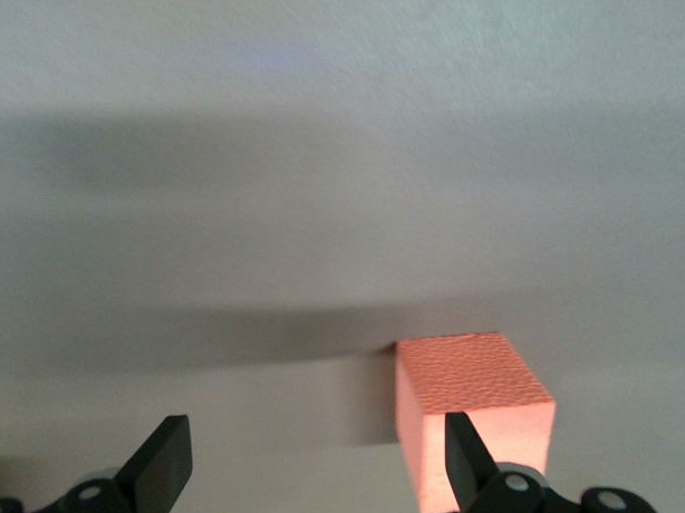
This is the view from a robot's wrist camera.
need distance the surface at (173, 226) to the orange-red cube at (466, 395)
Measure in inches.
Roughly 6.1in in a straight line.
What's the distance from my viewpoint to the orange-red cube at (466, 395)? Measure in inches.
Its depth is about 7.6in.
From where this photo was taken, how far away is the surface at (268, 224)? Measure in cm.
Looks like 20.5cm.
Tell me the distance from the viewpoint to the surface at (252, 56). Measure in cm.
About 17.9cm.
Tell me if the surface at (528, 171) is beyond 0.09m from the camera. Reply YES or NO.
YES
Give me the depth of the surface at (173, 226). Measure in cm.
Looks like 20.1cm.
